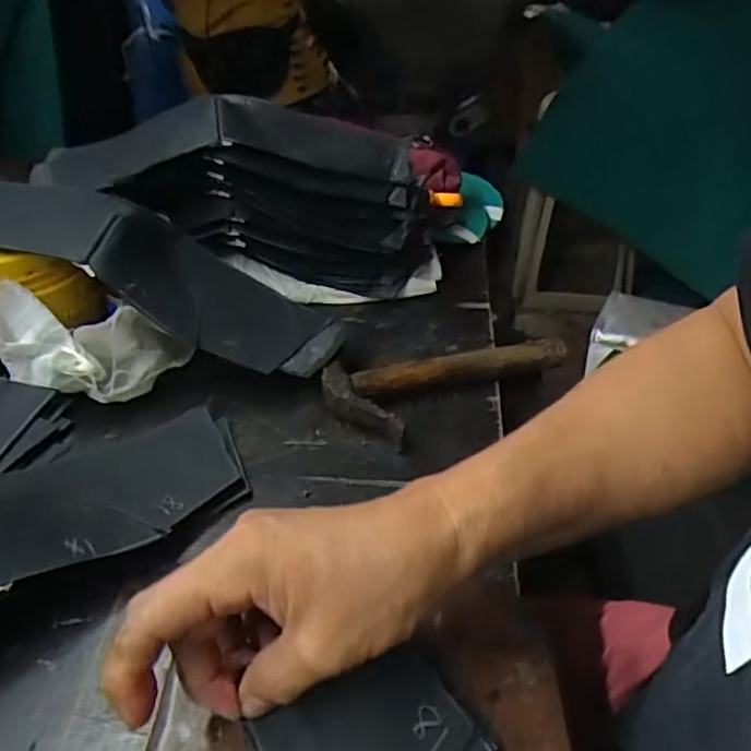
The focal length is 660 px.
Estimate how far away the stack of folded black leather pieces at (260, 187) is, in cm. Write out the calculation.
Opposite edges: (35, 167), (439, 279)
Real size: about 36.0 cm
Apparent size = sqrt((439 - 35)^2 + (279 - 167)^2) = 419 px
Depth = focal length * real size / apparent size = 660 * 36.0 / 419 = 56.7 cm
